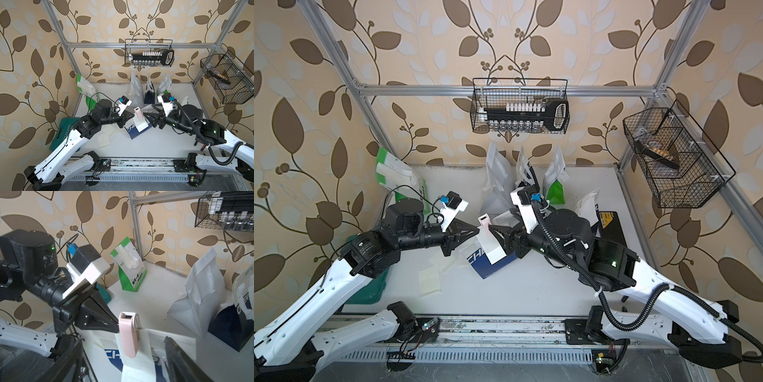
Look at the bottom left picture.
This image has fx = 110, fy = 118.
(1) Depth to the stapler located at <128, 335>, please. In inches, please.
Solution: 7.1 in
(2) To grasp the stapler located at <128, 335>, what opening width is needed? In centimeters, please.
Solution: 2.9 cm
